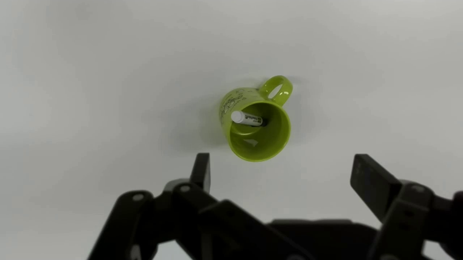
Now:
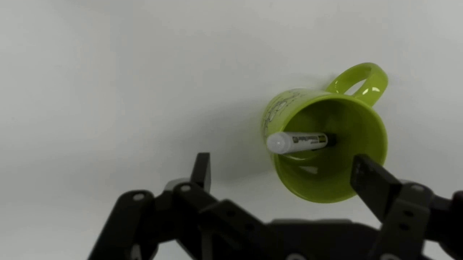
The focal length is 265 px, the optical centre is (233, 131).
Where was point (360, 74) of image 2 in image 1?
[278, 82]
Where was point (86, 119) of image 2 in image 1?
[88, 112]
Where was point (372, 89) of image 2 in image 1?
[284, 92]
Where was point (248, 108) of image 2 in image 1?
[209, 101]
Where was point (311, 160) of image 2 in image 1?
[251, 135]
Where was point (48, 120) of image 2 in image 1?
[56, 113]
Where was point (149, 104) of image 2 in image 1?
[137, 100]
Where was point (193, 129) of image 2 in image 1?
[170, 117]
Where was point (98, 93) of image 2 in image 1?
[97, 93]
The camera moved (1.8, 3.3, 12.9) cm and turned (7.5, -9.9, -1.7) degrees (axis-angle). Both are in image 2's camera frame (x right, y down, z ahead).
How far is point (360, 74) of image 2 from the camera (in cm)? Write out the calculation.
In image 1: (278, 82)
Lens distortion: small
Without the rotation = (278, 82) rotated by (-7.5, 9.9, 1.7) degrees = (327, 118)
Parallax in y = 118 − 74 = 44 px
Pixels from centre = 118 − 131 = -13 px
Depth = (focal length × move down − pixels from centre × move ahead) / parallax = (265 × 3.3 − (-13) × 12.9) / 44 = (874.5 − (-167.7)) / 44 = 1042.2 / 44 = 23.7 cm
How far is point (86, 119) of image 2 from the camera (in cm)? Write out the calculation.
In image 1: (88, 112)
Lens distortion: small
Without the rotation = (88, 112) rotated by (-7.5, 9.9, 1.7) degrees = (143, 144)
Parallax in x = 143 − 86 = 57 px
Pixels from centre = 143 − 233 = -90 px
Depth = (focal length × move right − pixels from centre × move ahead) / parallax = (265 × 1.8 − (-90) × 12.9) / 57 = (477 − (-1161)) / 57 = 1638 / 57 = 28.7 cm
